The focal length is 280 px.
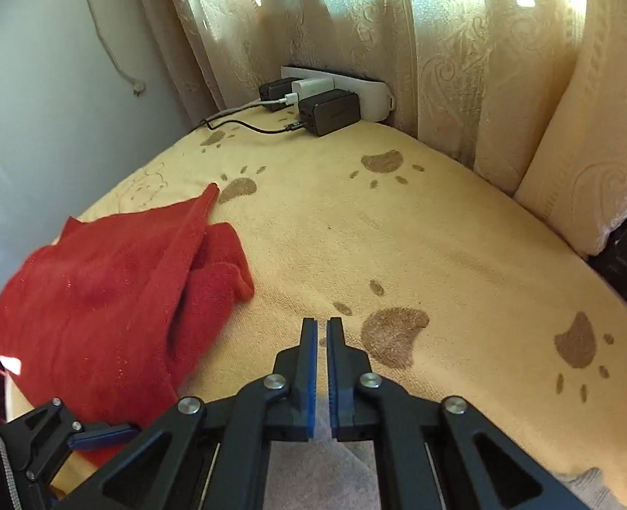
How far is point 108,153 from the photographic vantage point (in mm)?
754

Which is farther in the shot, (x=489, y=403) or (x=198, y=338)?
(x=198, y=338)

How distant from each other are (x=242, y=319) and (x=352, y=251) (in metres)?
0.088

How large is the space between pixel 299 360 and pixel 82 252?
0.310m

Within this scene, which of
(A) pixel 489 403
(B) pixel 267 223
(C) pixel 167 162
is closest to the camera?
(A) pixel 489 403

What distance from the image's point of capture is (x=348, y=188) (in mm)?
233

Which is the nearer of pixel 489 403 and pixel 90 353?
pixel 489 403

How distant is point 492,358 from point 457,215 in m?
0.110

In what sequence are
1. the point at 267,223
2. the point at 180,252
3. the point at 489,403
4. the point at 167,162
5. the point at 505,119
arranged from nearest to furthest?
the point at 489,403
the point at 505,119
the point at 180,252
the point at 267,223
the point at 167,162

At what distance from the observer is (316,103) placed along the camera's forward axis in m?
0.284

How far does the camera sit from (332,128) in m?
0.303

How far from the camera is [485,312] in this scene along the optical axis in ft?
0.465

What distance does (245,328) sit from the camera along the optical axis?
172 mm

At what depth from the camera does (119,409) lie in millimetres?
115

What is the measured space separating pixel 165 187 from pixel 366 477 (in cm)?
35.8

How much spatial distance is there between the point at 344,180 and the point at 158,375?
0.211 meters

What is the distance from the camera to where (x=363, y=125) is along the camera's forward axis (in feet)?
0.973

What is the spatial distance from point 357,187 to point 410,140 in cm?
9.0

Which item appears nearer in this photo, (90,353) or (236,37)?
(90,353)

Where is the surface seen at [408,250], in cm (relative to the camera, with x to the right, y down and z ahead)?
(6.5, -0.3, 18.2)

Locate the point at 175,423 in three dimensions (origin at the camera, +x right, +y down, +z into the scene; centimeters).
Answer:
(-3.6, 4.3, 5.5)

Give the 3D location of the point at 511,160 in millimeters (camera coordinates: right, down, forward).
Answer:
(142, -68, 154)

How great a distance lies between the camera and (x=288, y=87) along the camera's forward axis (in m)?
0.359
